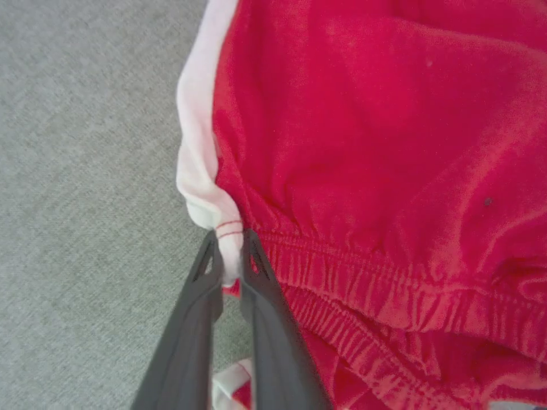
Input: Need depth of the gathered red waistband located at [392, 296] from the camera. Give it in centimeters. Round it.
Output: 12
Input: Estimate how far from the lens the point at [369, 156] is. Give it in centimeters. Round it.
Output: 12
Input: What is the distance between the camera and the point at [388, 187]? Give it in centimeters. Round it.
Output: 12
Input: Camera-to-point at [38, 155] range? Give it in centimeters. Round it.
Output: 11
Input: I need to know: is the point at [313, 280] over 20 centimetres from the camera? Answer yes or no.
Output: No.
